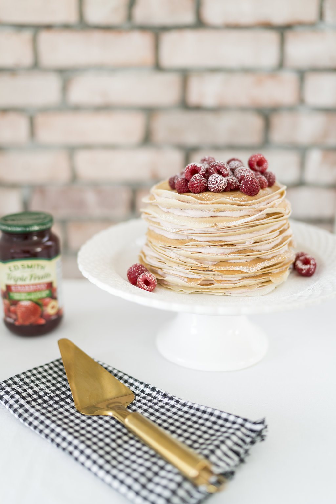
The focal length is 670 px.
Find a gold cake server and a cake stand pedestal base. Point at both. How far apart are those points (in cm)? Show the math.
Gold cake server: pixel (115, 404), depth ≈ 68.6 cm
Cake stand pedestal base: pixel (212, 341), depth ≈ 79.5 cm
Gap across the image ≈ 11.8 cm
Depth gap = 79.5 − 68.6 = 10.9 cm
Straight-line distance = √(gap across the image² + depth gap²) = √(11.8² + 10.9²) = 16.1 cm
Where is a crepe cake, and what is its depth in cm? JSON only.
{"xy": [218, 239], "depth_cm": 77.0}
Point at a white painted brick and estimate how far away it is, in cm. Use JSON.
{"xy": [220, 48], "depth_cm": 106.9}
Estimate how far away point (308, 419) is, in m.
0.698
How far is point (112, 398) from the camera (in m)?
0.695
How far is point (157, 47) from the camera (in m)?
1.077
